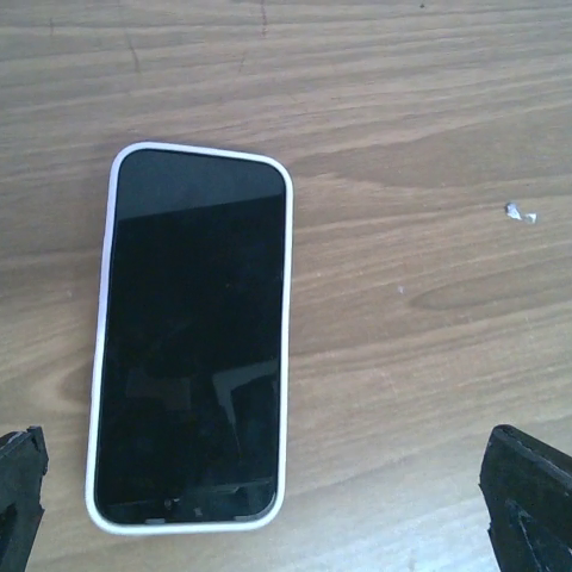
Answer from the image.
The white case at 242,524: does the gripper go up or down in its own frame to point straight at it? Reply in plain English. For pointing at the white case at 242,524, the required vertical shift in the gripper's frame is down.
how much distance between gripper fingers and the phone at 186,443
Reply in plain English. The straight-line distance between the gripper tips and the phone at 186,443 is 4 in.
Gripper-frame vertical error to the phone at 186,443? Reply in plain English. The up/down offset of the phone at 186,443 from the tool axis, in the end effector's frame, is 2 in down.
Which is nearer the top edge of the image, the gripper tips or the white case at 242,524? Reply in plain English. The gripper tips are closer to the top edge than the white case at 242,524.
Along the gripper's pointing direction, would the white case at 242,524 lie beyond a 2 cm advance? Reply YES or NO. YES
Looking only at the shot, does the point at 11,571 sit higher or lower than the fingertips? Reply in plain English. In the shot, the point at 11,571 appears lower than the fingertips.
